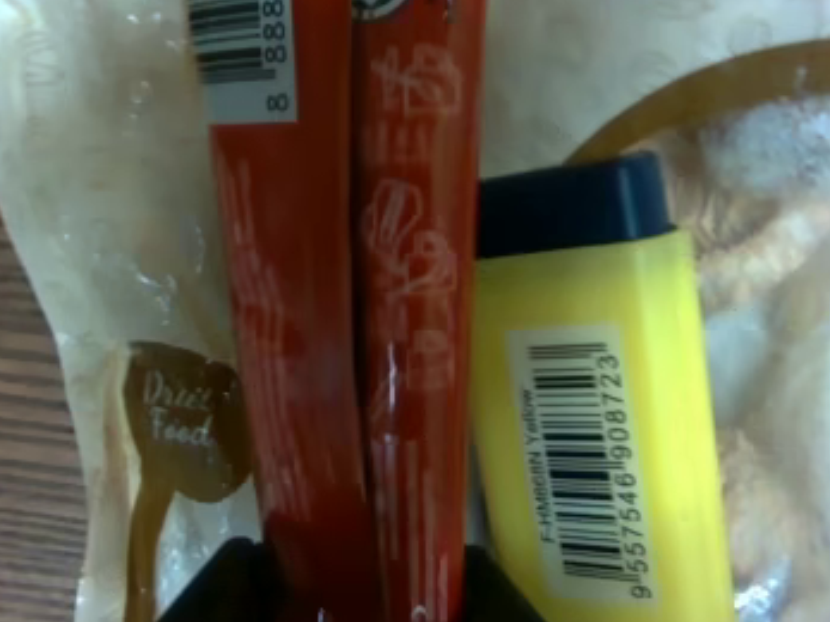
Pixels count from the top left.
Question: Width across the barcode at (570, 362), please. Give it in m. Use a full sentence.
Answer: The barcode at (570, 362) is roughly 0.011 metres across.

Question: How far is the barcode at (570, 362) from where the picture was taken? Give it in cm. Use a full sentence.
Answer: The range from the camera to the barcode at (570, 362) is 8.5 centimetres.

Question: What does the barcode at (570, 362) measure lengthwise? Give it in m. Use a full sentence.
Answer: The longest visible dimension of the barcode at (570, 362) is 0.031 metres.

